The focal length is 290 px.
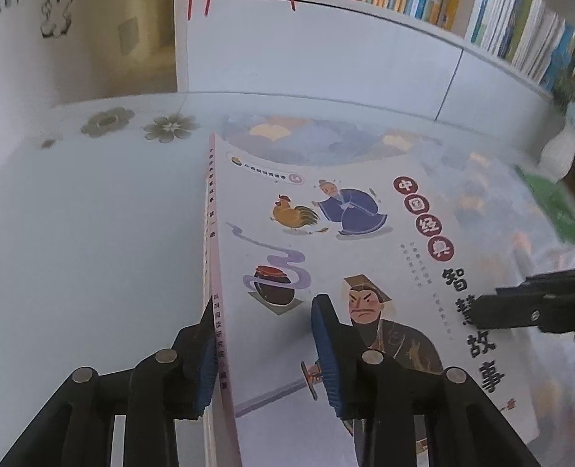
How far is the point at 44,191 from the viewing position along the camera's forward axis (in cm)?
24.1

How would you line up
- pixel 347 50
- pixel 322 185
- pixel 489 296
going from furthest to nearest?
pixel 347 50 → pixel 322 185 → pixel 489 296

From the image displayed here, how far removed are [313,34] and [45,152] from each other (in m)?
0.440

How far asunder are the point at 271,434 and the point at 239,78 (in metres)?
0.469

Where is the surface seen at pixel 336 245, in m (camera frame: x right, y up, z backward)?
(0.028, -0.007, -0.160)

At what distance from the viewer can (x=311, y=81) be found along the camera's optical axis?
0.433 meters

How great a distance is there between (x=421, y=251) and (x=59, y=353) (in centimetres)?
26.0

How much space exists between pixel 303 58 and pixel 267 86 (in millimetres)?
78

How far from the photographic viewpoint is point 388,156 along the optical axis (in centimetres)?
36.1

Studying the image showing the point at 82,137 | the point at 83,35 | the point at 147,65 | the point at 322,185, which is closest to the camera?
the point at 322,185

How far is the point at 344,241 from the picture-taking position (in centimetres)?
16.3

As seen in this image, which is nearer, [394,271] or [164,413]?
[164,413]

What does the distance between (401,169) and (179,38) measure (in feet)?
1.248

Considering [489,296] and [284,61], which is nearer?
[489,296]

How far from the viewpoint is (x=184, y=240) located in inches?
9.06

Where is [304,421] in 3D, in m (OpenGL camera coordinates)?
(0.008, -0.071, -0.092)

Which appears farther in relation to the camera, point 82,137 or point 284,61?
point 284,61

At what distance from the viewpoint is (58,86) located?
1.147 m

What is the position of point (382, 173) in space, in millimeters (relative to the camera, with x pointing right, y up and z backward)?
(73, 45, -205)

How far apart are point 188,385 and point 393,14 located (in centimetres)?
51.7

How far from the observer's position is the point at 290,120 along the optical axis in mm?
387

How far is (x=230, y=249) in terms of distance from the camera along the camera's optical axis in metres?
0.125

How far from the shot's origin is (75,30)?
114.0 centimetres
